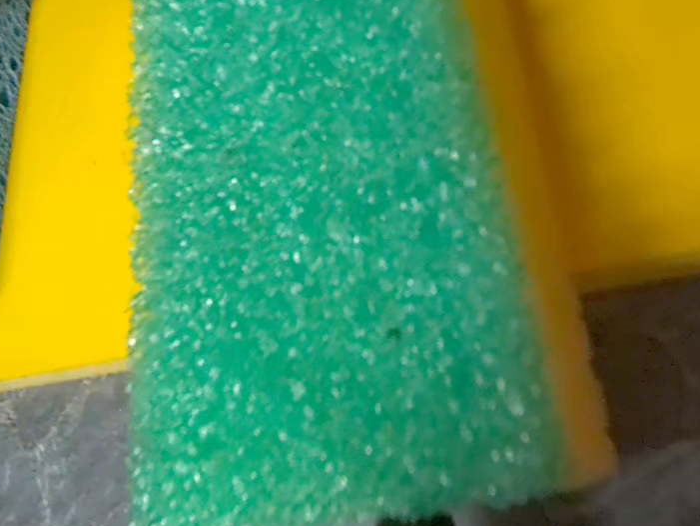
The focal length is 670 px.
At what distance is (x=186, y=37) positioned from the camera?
0.121 m

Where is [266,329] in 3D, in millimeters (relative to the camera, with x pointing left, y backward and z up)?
(12, -100, -8)

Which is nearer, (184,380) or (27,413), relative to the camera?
(184,380)

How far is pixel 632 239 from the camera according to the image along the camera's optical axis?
0.090 meters

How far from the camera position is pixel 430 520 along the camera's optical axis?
0.093 metres

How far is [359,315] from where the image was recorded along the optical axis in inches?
3.55

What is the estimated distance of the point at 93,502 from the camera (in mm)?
167

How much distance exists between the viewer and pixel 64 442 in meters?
0.177

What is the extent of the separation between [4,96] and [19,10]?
0.085 feet

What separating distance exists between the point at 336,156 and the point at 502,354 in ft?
0.118

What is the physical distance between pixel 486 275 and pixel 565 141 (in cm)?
3.0

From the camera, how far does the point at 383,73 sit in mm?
92

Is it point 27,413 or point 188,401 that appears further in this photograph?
point 27,413

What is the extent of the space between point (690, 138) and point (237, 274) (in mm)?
68

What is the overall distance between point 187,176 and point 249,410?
0.039 metres

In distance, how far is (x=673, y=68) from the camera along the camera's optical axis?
8.8cm

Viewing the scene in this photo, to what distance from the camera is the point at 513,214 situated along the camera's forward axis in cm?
8.1

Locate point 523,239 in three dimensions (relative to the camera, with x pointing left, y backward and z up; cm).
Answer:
(-2.1, -8.0, 0.3)

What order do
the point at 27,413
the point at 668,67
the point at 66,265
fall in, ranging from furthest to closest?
1. the point at 27,413
2. the point at 66,265
3. the point at 668,67

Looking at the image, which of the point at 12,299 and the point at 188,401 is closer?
the point at 188,401

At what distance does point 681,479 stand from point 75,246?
0.136 m

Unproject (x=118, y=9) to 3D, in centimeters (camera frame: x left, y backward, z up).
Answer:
(5.9, -17.3, 6.2)

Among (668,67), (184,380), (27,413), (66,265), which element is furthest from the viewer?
(27,413)
